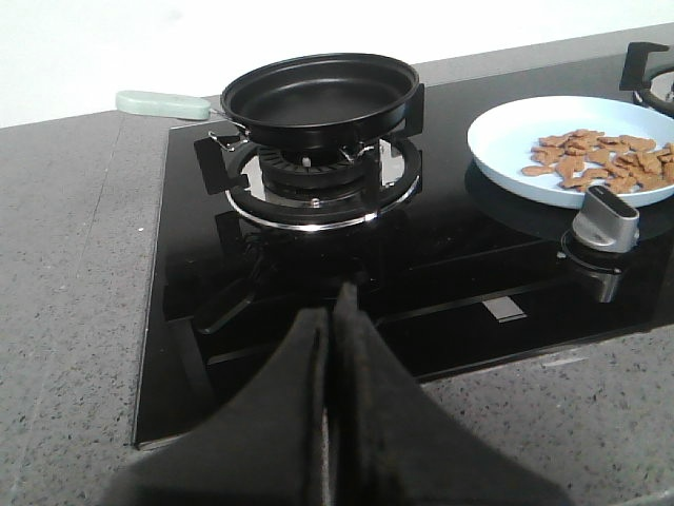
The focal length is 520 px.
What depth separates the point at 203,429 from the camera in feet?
0.224

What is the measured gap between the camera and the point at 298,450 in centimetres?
6.3

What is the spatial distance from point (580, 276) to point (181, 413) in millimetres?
262

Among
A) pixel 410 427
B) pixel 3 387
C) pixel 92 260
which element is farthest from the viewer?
pixel 92 260

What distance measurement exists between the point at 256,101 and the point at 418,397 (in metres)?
0.427

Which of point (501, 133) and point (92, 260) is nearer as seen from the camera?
point (92, 260)

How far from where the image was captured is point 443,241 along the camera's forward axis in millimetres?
386

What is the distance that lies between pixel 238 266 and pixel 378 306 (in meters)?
0.114

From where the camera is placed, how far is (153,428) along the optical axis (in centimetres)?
27.9

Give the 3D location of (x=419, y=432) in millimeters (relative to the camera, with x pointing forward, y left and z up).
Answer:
(70, -11, -27)

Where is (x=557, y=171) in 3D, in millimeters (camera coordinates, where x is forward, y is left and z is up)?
(436, -185, 49)

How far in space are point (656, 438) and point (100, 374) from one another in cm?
30.7

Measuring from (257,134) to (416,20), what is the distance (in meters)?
0.409

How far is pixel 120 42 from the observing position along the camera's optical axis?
2.081 ft

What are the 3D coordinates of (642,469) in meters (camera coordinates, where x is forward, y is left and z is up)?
(0.242, -0.142, -0.112)

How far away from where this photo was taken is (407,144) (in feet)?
1.599

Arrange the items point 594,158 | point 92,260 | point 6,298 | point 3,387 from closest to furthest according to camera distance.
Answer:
point 3,387 < point 6,298 < point 92,260 < point 594,158

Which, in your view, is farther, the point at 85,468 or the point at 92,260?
the point at 92,260

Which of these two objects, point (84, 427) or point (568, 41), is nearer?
point (84, 427)

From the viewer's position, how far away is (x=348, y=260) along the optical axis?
0.378 m

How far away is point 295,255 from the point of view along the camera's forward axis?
0.388 meters

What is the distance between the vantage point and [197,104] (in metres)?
0.373

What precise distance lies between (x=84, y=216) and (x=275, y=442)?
46.0 centimetres
